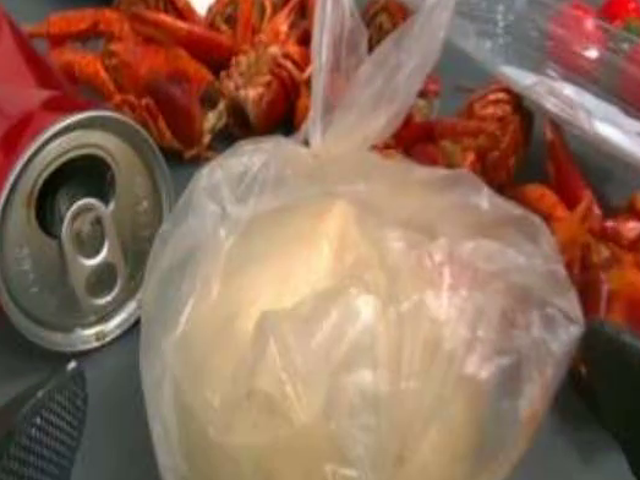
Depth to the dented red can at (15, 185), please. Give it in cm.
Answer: Roughly 13.9 centimetres
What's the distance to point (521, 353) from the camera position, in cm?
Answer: Roughly 10.4 centimetres
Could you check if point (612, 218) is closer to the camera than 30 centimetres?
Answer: Yes
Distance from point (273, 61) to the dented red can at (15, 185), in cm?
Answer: Roughly 13.7 centimetres
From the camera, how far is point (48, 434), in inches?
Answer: Roughly 3.8 inches
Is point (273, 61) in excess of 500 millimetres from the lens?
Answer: No
